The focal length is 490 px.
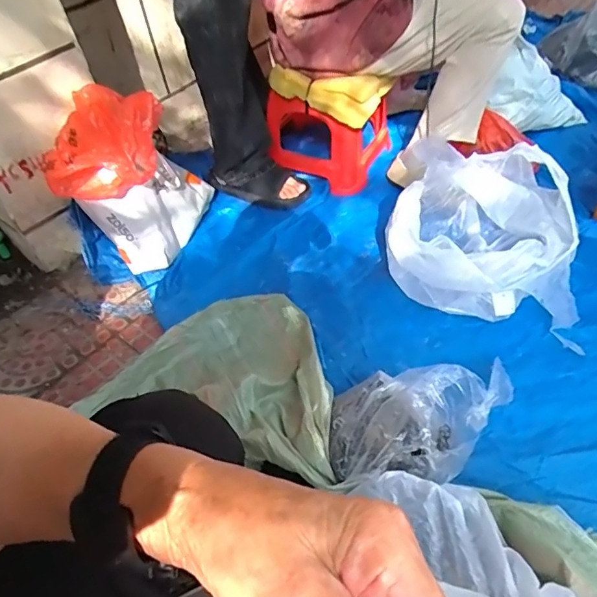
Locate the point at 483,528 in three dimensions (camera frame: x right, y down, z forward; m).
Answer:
(0.225, 0.280, 0.599)

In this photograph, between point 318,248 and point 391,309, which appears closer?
point 391,309

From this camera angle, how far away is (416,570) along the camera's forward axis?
172 millimetres

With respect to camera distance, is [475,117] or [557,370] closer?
[557,370]

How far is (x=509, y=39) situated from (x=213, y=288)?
2.840 ft

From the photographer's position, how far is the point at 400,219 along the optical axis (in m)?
0.962

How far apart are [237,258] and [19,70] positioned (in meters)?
0.570

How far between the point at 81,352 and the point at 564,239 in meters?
0.994

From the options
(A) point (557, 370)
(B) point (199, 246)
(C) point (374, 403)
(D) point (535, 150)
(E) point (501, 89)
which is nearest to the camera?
(C) point (374, 403)

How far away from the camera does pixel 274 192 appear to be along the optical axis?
4.167 feet

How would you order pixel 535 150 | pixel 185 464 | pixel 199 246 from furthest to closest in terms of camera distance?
pixel 199 246 → pixel 535 150 → pixel 185 464

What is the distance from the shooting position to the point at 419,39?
43.02 inches

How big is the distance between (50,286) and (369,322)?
2.392 feet

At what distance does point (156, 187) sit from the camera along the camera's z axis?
108.7 cm

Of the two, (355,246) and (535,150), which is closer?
(535,150)

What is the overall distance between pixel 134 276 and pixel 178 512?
103.5cm

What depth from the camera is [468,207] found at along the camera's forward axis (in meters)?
1.134

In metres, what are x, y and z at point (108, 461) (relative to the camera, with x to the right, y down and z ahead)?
(-0.089, 0.076, 0.229)

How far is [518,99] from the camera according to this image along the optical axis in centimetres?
130.7

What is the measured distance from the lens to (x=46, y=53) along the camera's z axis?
96.9cm

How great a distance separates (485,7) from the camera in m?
1.081

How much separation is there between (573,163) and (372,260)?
23.69 inches

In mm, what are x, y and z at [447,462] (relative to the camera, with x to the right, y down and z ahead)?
(211, 233, 698)
